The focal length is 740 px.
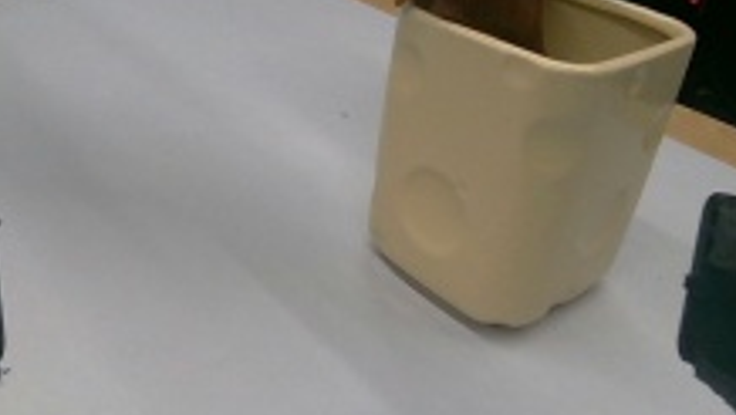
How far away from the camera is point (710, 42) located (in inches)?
70.65

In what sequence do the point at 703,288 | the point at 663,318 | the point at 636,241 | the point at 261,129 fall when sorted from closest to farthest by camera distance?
the point at 703,288, the point at 663,318, the point at 636,241, the point at 261,129

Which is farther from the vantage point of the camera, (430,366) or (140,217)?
(140,217)

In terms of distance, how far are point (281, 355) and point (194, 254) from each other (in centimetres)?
6.6

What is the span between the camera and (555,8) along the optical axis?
297 millimetres

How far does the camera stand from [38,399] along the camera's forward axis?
228 millimetres

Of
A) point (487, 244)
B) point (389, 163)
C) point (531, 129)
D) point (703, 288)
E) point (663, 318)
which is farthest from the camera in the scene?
point (663, 318)

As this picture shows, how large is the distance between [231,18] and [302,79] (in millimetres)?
111

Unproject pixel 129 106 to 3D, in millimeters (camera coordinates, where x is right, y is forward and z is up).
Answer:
(-134, 398, 57)

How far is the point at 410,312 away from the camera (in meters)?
0.286

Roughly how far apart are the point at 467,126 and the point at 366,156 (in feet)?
0.464

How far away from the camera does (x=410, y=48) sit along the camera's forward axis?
0.255 metres

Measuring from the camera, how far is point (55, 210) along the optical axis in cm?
31.0

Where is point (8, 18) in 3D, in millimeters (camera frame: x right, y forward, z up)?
(-250, 476, 131)

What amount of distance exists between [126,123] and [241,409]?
202mm

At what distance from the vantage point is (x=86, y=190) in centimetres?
32.6

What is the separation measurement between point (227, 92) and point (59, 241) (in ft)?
0.532

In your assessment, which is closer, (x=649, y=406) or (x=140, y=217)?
(x=649, y=406)

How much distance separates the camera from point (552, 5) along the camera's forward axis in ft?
0.974

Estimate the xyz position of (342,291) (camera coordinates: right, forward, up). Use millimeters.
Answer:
(-11, 292, -33)

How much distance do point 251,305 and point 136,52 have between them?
0.249 meters

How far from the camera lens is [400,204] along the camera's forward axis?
283 mm

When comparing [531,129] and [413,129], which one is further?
[413,129]
